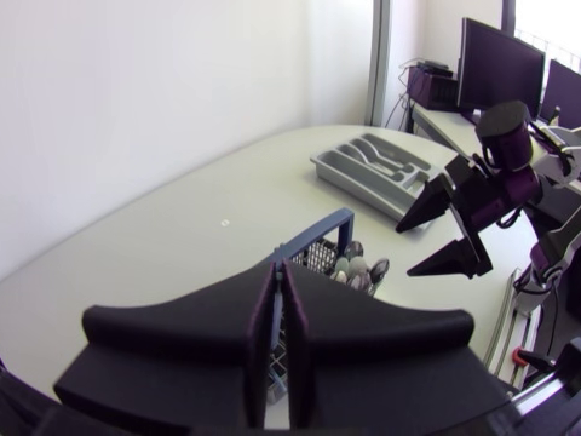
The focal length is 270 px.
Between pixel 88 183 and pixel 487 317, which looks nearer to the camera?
pixel 487 317

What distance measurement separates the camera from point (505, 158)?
0.230 metres

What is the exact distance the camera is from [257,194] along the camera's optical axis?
2.319 ft

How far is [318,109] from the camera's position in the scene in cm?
113.3

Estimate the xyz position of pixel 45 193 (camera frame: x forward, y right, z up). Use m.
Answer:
(0.479, -0.609, 0.048)

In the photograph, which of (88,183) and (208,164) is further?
(208,164)

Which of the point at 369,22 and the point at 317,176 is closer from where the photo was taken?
the point at 317,176

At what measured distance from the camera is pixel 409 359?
0.044 m

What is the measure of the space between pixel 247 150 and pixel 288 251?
680 millimetres

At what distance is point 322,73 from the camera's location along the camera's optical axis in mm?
1037

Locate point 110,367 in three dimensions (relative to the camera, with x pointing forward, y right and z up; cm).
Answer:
(3.6, -3.1, -2.7)

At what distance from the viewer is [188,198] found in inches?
27.46

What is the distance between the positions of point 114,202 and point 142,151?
0.166 metres

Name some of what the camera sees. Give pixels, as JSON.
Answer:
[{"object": "grey drawer tray", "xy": [374, 164]}, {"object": "basket", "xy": [320, 242]}]

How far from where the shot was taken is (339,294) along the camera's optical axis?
0.230 feet

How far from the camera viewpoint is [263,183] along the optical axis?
2.449 feet

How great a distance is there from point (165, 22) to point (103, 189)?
474 millimetres

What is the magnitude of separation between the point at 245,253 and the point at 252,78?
0.587 metres
